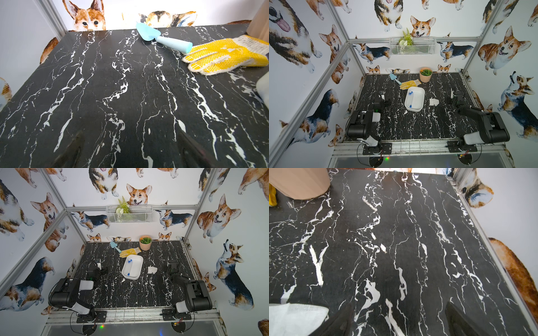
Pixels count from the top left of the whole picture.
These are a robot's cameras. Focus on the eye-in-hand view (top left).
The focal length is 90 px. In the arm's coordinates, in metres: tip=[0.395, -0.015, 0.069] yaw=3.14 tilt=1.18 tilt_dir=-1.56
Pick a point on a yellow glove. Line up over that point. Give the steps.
Yellow glove: pixel (223, 56)
Spot straight below the gripper: (133, 145)
Offset right in the picture: about 0.211 m
Offset up in the picture: about 0.156 m
Picture right, in the arm's axes = (cos(yaw), sin(yaw)) = (cos(3.14), sin(3.14)) = (-1.000, 0.002)
Picture up, in the arm's axes = (-sin(yaw), cos(yaw)) = (-0.002, -1.000)
Move = offset right * picture right + offset up * picture up = 0.211 * (-1.000, 0.002) + 0.156 * (-0.002, -1.000) = (-0.211, -0.156) m
Target = tip + move = (0.395, -0.015) + (-0.211, -0.156) = (0.184, -0.171) m
Length of the move = sqrt((-0.211)^2 + (-0.156)^2) = 0.262 m
Lined up before moving (within 0.02 m)? 0.262 >= 0.02, so no
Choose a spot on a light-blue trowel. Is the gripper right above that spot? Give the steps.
Light-blue trowel: pixel (160, 38)
Spot straight below the gripper: (133, 145)
Offset right in the picture: about 0.087 m
Offset up in the picture: about 0.256 m
Picture right, in the arm's axes = (cos(yaw), sin(yaw)) = (cos(3.14), sin(3.14)) = (-1.000, 0.002)
Picture up, in the arm's axes = (-sin(yaw), cos(yaw)) = (-0.002, -1.000)
Move = offset right * picture right + offset up * picture up = 0.087 * (-1.000, 0.002) + 0.256 * (-0.002, -1.000) = (-0.088, -0.256) m
Target = tip + move = (0.395, -0.015) + (-0.088, -0.256) = (0.307, -0.271) m
Length of the move = sqrt((-0.088)^2 + (-0.256)^2) = 0.271 m
Lined up (within 0.02 m)? 0.271 >= 0.02, so no
